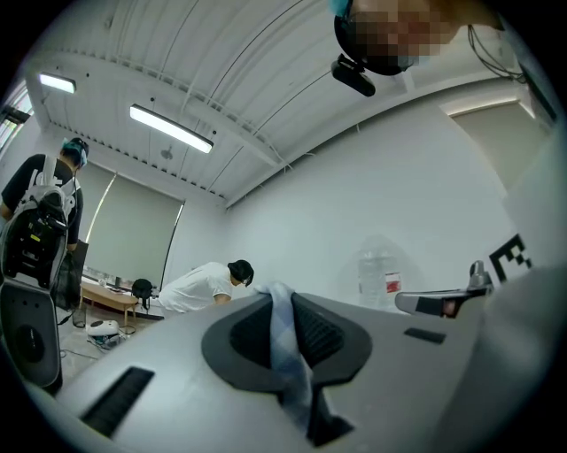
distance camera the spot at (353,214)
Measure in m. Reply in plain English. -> Measured from the camera, the spot at (353,214) is 1.108 m away.
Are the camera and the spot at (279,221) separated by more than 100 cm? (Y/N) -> Y
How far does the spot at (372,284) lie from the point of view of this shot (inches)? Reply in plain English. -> The spot at (372,284) is at a depth of 25.4 in.
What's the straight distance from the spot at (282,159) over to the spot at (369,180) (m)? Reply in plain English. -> The straight-line distance between the spot at (282,159) and the spot at (369,180) is 1.247 m.
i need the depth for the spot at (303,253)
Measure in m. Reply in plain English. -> The distance between the lens and the spot at (303,253) is 1.364 m.
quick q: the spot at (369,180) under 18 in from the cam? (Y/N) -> N
